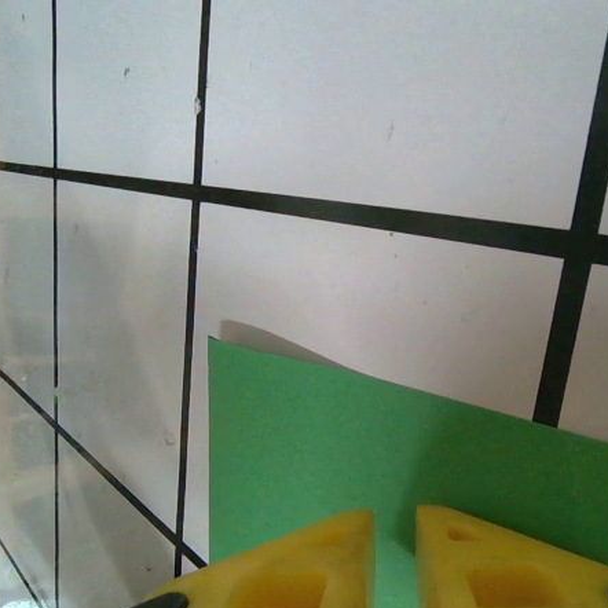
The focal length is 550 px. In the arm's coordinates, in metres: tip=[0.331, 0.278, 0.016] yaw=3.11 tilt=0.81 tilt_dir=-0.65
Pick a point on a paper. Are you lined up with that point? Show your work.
Paper: pixel (356, 440)
Spot straight below the gripper: (416, 526)
Gap right in the image: about -0.014 m
Gap up in the image: about 0.014 m
Image right, in the arm's axes = (cos(yaw), sin(yaw)) = (cos(3.11), sin(3.11)) = (-1.000, 0.032)
Image up, in the arm's axes = (-sin(yaw), cos(yaw)) = (-0.032, -1.000)
Move = gap right * image right + gap up * image up = -0.014 * (-1.000, 0.032) + 0.014 * (-0.032, -1.000) = (0.014, -0.014) m
New position = tip + move = (0.331, 0.278) + (0.014, -0.014) = (0.345, 0.264) m
Length of the move = sqrt(0.014^2 + (-0.014)^2) = 0.01980 m
Lined up (within 0.02 m)? 0.01980 < 0.02, so yes
